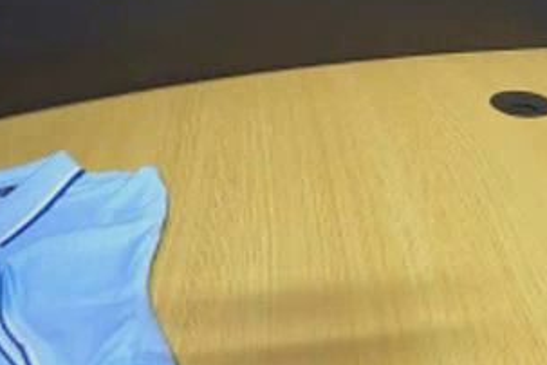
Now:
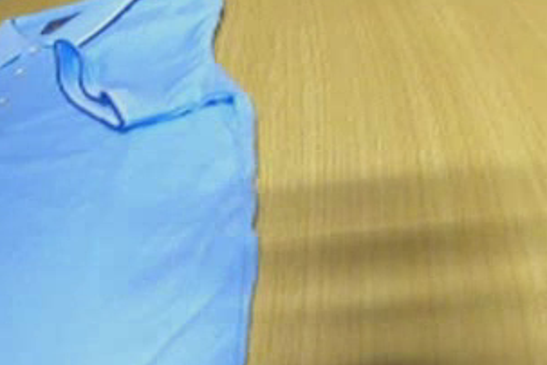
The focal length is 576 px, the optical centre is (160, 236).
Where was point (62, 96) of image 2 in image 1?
out of view
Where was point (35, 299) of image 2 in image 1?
out of view
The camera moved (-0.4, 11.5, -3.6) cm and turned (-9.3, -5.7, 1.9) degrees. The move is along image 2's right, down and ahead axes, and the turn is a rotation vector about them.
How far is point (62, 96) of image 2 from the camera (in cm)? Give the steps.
In image 1: out of view, so can't triangulate
Depth ≈ 42.8 cm
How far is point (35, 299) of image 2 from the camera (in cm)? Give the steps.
In image 1: out of view, so can't triangulate
Depth ≈ 30.5 cm
